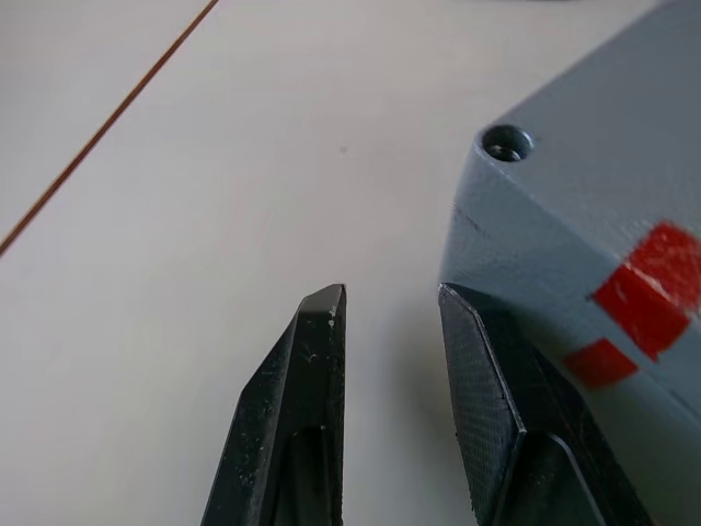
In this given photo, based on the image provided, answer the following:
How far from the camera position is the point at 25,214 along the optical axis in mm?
145

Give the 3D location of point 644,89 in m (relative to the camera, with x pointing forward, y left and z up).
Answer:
(0.074, -0.051, 0.030)

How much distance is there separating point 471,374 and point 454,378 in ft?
0.051

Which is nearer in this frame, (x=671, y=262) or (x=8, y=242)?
(x=671, y=262)

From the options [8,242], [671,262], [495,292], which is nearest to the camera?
[671,262]

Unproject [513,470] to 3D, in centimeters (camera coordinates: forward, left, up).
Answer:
(6.0, -2.3, -2.9)

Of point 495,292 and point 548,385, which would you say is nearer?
point 548,385

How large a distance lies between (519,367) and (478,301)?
20 mm

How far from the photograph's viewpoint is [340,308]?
84mm

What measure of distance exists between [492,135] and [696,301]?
1.48 inches

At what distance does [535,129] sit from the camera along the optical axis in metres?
0.071

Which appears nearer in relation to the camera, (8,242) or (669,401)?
(669,401)

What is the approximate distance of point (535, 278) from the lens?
7.3cm

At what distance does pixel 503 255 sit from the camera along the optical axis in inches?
3.03

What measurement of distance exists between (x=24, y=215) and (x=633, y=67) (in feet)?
0.581

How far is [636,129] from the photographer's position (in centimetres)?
7.0

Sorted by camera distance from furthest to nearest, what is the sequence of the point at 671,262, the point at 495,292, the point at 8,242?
the point at 8,242 > the point at 495,292 > the point at 671,262

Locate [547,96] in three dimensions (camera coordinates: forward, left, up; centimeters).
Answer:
(7.4, -3.4, 2.9)

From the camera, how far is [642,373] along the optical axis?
0.067 m

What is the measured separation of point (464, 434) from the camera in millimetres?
80

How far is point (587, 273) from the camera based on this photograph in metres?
0.065

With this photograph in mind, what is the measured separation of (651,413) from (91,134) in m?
0.190
